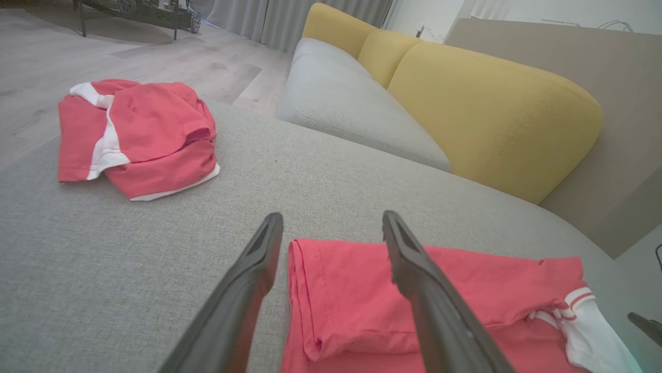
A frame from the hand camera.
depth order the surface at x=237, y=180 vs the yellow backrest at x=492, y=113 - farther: yellow backrest at x=492, y=113
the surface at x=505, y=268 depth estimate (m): 0.299
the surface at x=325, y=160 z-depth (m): 0.386
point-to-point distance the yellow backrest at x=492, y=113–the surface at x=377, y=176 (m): 0.576
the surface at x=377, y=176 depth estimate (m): 0.395
